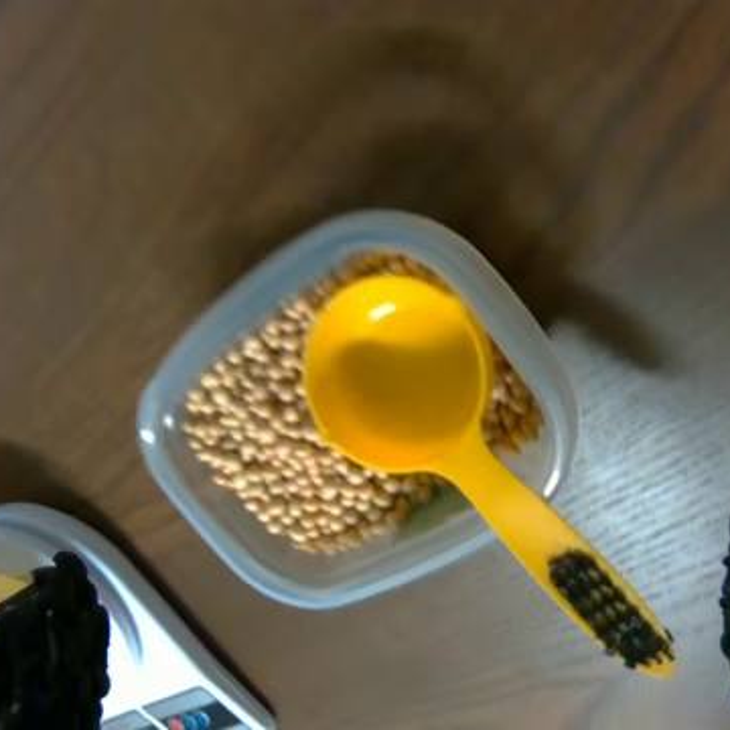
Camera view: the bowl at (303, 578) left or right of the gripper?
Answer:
left
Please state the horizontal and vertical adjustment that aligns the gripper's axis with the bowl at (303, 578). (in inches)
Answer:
1.4 inches to the left, 4.8 inches down
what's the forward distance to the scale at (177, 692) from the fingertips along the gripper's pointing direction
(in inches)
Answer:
8.5 inches
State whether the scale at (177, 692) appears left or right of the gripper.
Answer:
left
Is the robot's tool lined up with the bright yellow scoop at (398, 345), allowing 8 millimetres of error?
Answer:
no
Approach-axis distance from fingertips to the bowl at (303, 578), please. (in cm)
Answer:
13.6 centimetres
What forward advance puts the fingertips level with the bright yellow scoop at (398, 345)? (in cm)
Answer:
13.8 centimetres
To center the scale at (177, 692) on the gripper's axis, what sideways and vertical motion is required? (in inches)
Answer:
5.3 inches to the left, 11.5 inches down
